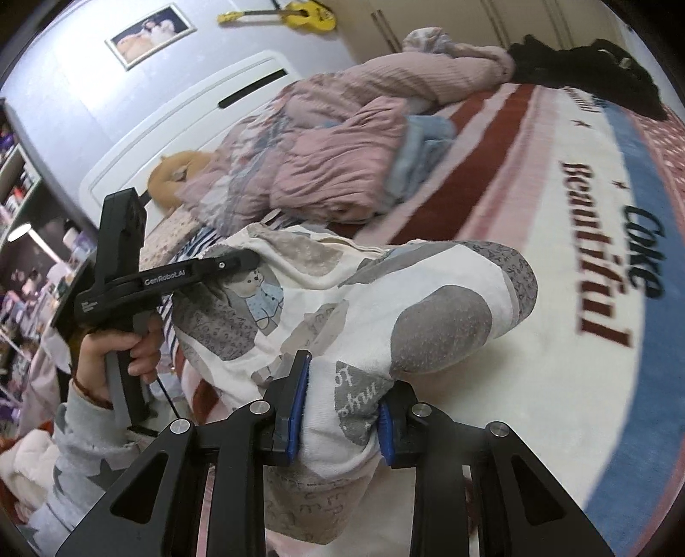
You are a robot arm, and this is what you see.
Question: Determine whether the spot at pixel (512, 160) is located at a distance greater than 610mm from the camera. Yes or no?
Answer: No.

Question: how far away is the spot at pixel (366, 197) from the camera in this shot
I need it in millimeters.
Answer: 299mm.

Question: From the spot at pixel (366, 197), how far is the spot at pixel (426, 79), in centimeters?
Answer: 53.4cm.

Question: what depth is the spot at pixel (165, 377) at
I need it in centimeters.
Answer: 74.3cm.

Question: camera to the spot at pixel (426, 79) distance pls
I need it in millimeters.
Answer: 501mm.

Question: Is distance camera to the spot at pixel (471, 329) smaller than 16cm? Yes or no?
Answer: Yes.

